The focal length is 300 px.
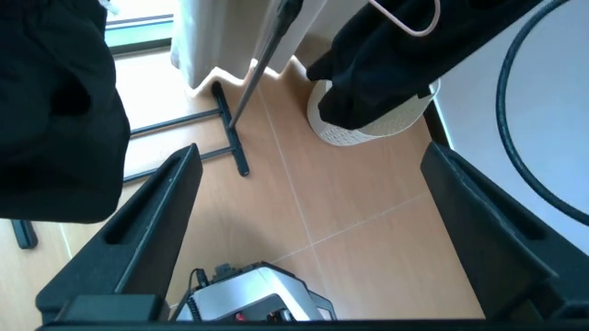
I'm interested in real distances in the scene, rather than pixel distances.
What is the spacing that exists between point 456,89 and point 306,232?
97.1 cm

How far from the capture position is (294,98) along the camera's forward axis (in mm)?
1331

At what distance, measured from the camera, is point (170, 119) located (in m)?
1.16

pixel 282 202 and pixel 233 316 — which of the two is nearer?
pixel 233 316

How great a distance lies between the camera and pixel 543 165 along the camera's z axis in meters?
1.12

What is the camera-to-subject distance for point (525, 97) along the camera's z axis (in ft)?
3.69

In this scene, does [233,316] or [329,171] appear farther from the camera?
[329,171]

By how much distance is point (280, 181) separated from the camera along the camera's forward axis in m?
1.24

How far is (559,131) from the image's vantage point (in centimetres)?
104.7

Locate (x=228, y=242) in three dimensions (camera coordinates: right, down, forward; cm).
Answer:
(-23.8, 29.0, 114.7)

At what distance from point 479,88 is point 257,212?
1.09 metres

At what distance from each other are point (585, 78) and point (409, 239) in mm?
861

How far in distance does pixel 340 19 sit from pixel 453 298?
1.33 m

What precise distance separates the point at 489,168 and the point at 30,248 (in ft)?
5.83

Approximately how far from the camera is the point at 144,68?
45.63 inches

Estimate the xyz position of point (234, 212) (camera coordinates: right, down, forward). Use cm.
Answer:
(-22.1, 18.1, 116.9)

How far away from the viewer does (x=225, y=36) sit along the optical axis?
36.63 inches

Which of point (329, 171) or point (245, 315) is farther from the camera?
point (329, 171)

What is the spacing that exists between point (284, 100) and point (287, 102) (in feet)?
0.05

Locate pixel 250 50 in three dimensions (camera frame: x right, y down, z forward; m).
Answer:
(-0.141, -0.409, 1.050)

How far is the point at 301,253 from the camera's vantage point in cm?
122.8
